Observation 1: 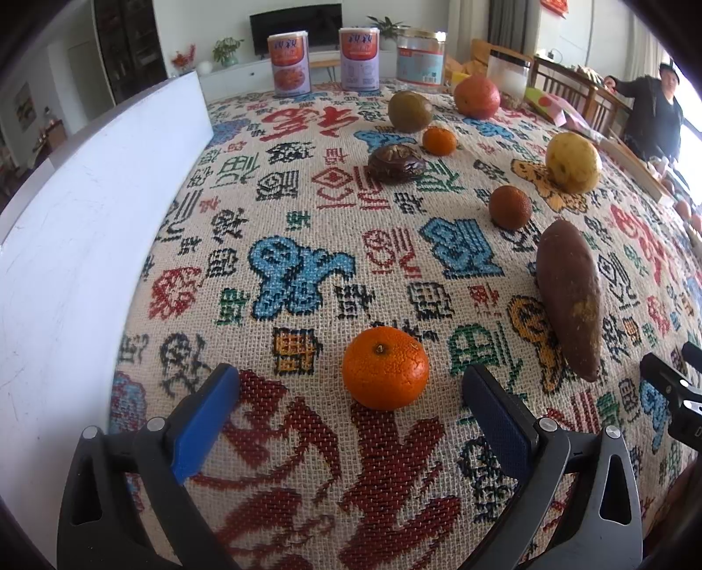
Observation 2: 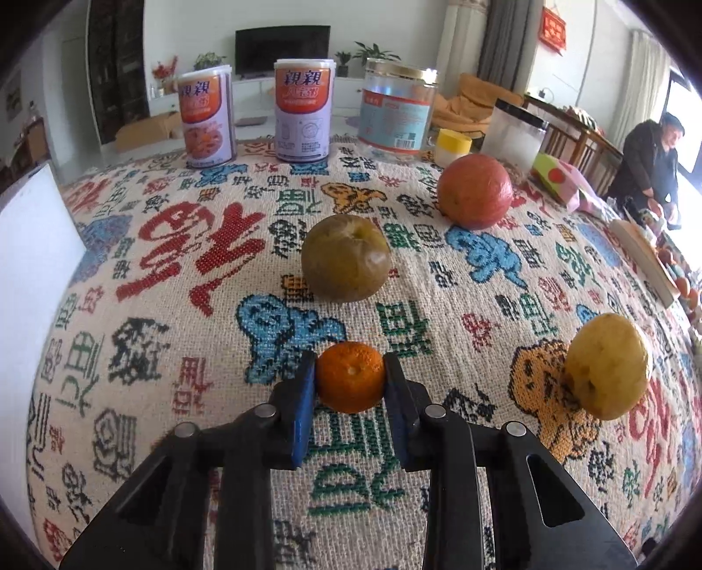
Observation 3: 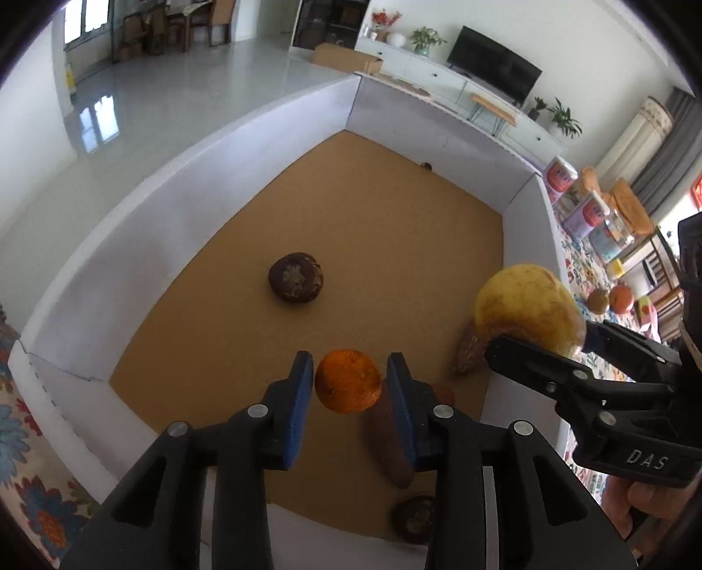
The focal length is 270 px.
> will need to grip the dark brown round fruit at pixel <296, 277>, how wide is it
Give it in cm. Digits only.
4.3
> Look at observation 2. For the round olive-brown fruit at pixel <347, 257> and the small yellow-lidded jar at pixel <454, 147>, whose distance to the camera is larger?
small yellow-lidded jar
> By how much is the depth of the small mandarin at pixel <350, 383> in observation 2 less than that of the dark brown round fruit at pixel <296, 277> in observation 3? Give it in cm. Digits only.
9.8
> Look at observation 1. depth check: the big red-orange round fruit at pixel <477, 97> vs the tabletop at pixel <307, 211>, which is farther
big red-orange round fruit
